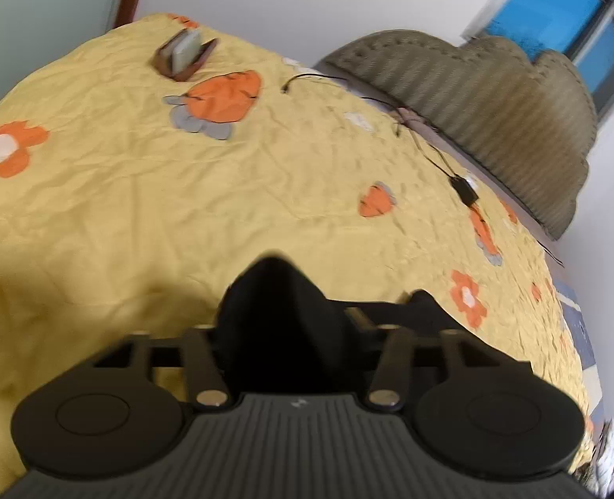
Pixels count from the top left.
- Estimate how far from the lens the spot at <293, 419> is. Use a full sentence.
- The z-distance from the camera to the spot at <293, 419> is 0.057m.
- what is distance of the spot at <141, 68> to the camera
Use a full sentence.
- Along the camera's viewing axis, the spot at <141, 68> is 0.306m out.
- Checking: how far is the spot at <159, 221> from my camera right now? Use a full sentence.
- The depth of the spot at <159, 221> is 0.213m.
- Checking: how far is the spot at <296, 162> from my camera right now? Use a full sentence.
- Relative to the camera, the spot at <296, 162> sits at a depth of 0.356m.
- Estimate the true distance between the spot at <125, 410> and the spot at <466, 254>. Use a full sentence.
- The spot at <125, 410> and the spot at <466, 254> sit about 0.534m from each other.
- What is the distance between the spot at <417, 99> and the spot at <141, 68>, measured point to point? Use a full sentence.
- The estimated distance from the spot at <141, 68> to the spot at <417, 99> is 0.995m.
- How far back from the lens is the spot at <125, 410>? Use a full sentence.
- From the look of it, the spot at <125, 410> is 0.051m from the camera.
- In this picture, how far from the camera is the spot at <417, 99>? Use a full sentence.
- The range from the camera to the spot at <417, 99> is 0.979m.
